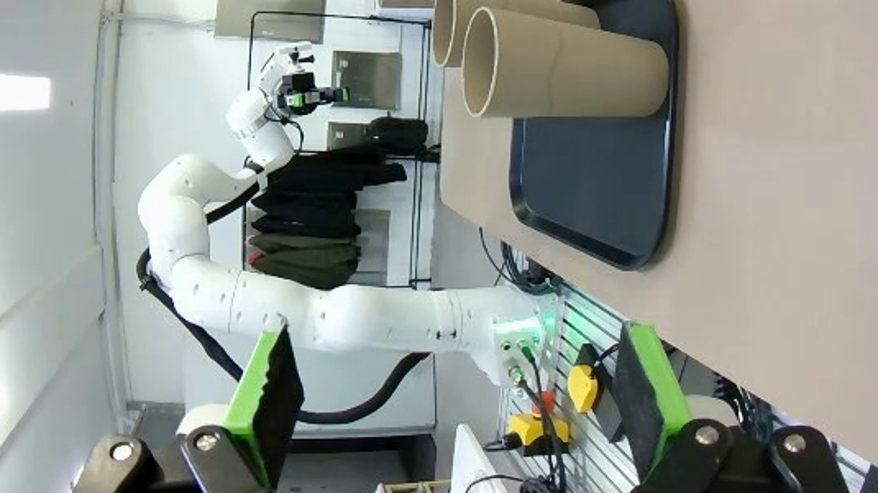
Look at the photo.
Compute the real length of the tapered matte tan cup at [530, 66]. 170 mm
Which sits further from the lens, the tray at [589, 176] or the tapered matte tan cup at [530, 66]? The tray
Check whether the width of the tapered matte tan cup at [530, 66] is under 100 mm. Yes
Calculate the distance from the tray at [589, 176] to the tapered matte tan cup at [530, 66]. 216 mm
